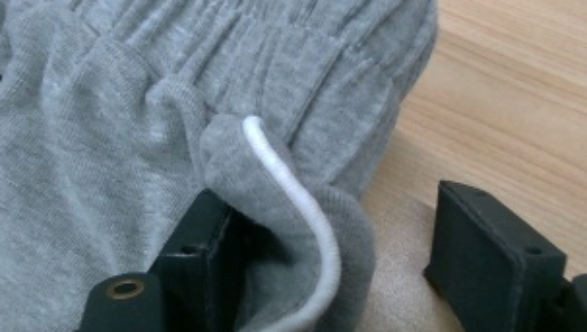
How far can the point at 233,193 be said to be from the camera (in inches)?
3.20

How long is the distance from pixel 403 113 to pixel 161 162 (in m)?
0.072

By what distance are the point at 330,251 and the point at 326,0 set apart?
0.048 meters

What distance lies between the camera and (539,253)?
64mm

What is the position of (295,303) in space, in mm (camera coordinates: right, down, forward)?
(0, 25, 74)

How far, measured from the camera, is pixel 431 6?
87 millimetres

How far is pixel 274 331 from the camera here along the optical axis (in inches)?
2.75

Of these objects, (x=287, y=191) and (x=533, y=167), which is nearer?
(x=287, y=191)

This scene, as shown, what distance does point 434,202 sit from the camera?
11.4 cm

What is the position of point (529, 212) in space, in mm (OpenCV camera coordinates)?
(63, 12, 109)

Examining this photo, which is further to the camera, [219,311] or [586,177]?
[586,177]

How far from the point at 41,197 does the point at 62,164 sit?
0.44 inches

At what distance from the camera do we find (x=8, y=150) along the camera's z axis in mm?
103

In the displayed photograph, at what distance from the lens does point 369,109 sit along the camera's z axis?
0.083 meters

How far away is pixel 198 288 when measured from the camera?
6.7cm

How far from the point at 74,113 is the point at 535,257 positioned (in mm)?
97

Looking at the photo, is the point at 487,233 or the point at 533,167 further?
the point at 533,167

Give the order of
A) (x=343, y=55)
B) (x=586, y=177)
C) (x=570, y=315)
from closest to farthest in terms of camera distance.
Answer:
(x=570, y=315) < (x=343, y=55) < (x=586, y=177)

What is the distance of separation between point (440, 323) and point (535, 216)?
0.125ft

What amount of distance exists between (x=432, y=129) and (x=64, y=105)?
9.6 cm

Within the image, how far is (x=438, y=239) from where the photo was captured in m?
0.088

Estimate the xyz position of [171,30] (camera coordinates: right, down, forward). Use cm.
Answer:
(-2.7, -3.0, 9.6)

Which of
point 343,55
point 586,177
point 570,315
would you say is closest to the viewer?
point 570,315
